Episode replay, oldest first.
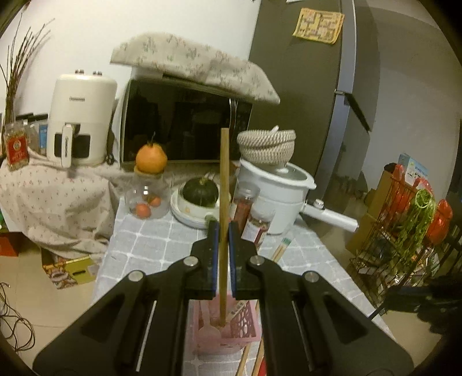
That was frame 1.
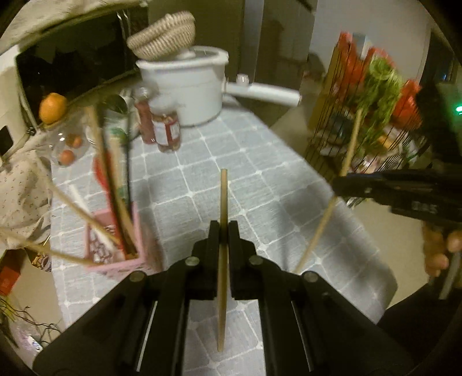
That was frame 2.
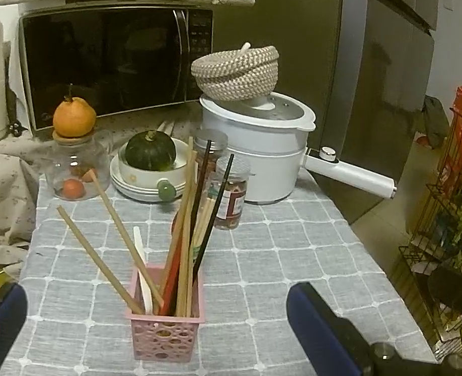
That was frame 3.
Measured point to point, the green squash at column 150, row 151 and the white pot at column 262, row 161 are 20.9 cm apart.
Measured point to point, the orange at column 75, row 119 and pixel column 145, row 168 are 16.0 cm apart.
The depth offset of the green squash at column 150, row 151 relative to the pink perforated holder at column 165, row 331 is 28.1 cm.
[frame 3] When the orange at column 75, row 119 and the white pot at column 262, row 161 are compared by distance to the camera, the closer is the orange.
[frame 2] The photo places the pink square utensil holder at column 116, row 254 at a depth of 20.2 cm.
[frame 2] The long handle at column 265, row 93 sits 41.0 cm from the camera.
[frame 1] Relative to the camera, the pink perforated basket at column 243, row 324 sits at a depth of 18.2 cm.
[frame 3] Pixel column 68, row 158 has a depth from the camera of 52.5 cm.
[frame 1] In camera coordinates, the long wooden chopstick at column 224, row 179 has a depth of 12.4 cm.
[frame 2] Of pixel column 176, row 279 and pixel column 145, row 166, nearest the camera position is pixel column 176, row 279.
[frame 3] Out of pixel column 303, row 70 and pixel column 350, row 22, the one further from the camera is pixel column 303, row 70.
